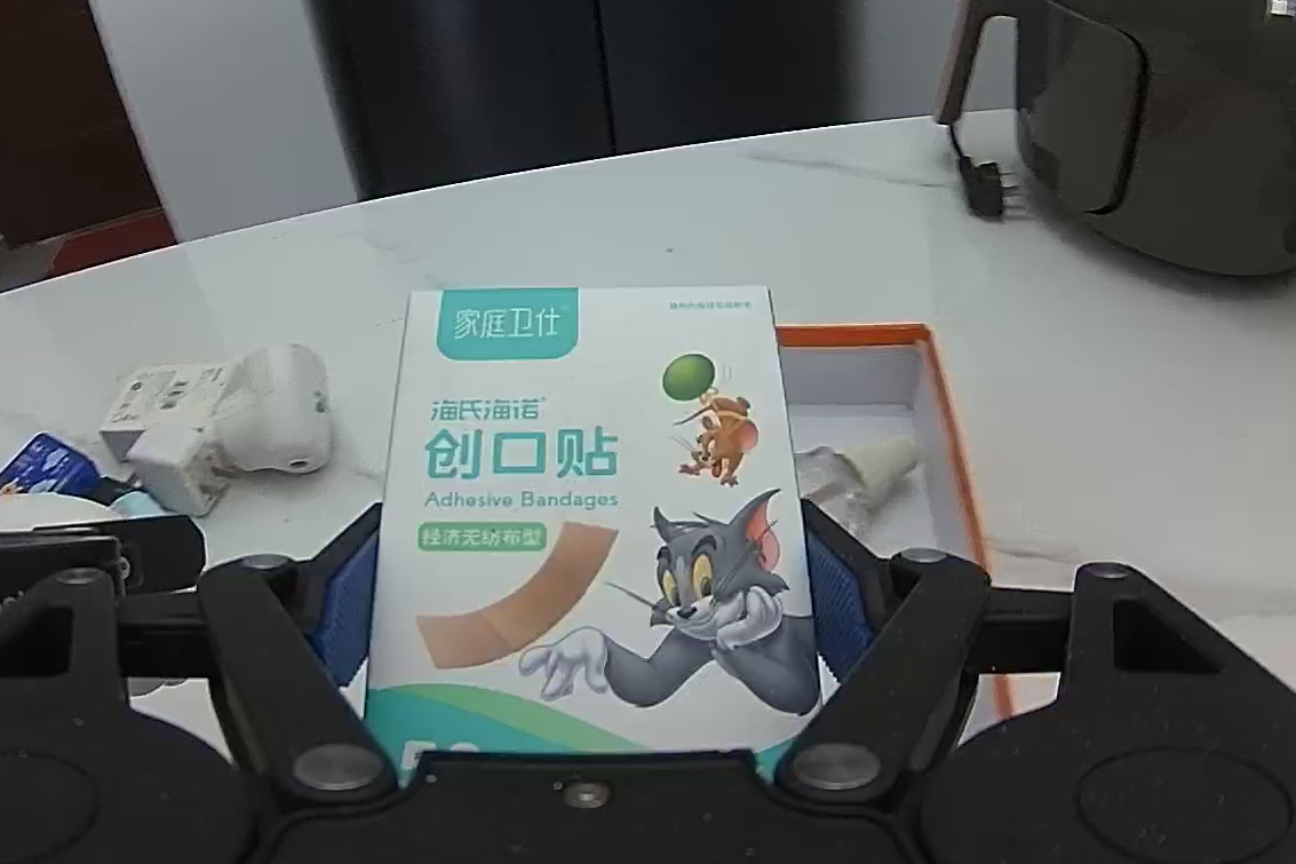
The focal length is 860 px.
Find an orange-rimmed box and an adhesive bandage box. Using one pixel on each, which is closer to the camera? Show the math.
Orange-rimmed box: at (857, 382), depth ≈ 38.8 cm
Adhesive bandage box: at (590, 538), depth ≈ 11.6 cm
Comparison: 11.6 < 38.8
Answer: adhesive bandage box
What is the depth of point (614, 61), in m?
1.34
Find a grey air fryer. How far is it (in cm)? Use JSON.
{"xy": [1194, 6], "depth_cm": 34.3}
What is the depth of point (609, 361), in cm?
13.3
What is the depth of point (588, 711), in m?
0.10
